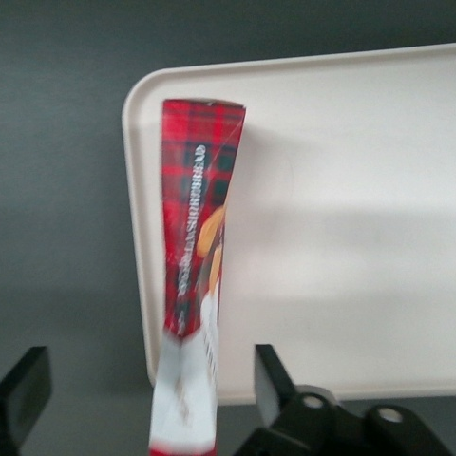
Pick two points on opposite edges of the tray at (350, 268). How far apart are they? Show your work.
True size ~ 25.9 cm
Opposite edges: (299, 58), (313, 383)
Apparent size = sqrt((313 - 299)**2 + (383 - 58)**2) = 325 px
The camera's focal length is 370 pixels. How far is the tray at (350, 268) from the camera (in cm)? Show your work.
Depth = focal length * true size / apparent size = 370 * 25.9 / 325 = 29.5 cm
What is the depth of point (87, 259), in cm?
30.4
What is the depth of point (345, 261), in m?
0.29
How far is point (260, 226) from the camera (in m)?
0.29
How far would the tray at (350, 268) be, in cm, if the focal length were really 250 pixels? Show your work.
Depth = focal length * true size / apparent size = 250 * 25.9 / 325 = 19.9 cm
